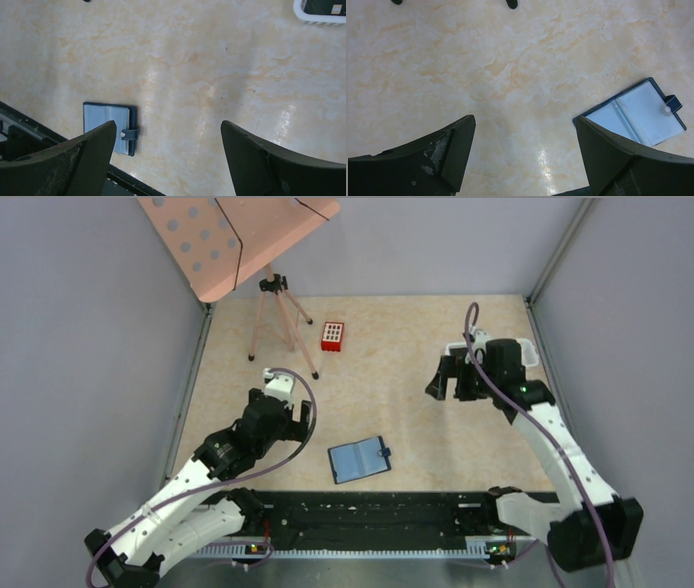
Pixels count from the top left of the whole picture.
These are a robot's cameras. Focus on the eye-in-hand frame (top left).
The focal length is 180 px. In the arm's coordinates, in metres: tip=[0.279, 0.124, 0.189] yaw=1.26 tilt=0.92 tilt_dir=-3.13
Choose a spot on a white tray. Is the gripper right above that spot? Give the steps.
White tray: at (318, 20)
Spot straight below the gripper: (208, 109)
Offset right in the picture ≈ 0.145 m
Offset up in the picture ≈ 0.118 m
Picture right, in the arm's axes = (cos(yaw), sin(yaw)) = (cos(1.26), sin(1.26)) = (0.306, 0.952)
Picture up, in the arm's axes = (-sin(yaw), cos(yaw)) = (-0.952, 0.306)
Move = offset right * picture right + offset up * picture up = 0.145 * (0.306, 0.952) + 0.118 * (-0.952, 0.306) = (-0.068, 0.174) m
Target = tip + move = (0.279, 0.124) + (-0.068, 0.174) = (0.211, 0.298) m
Distance to move = sqrt((-0.068)^2 + 0.174^2) = 0.187 m
Lined up (within 0.02 m)? 0.187 >= 0.02, so no
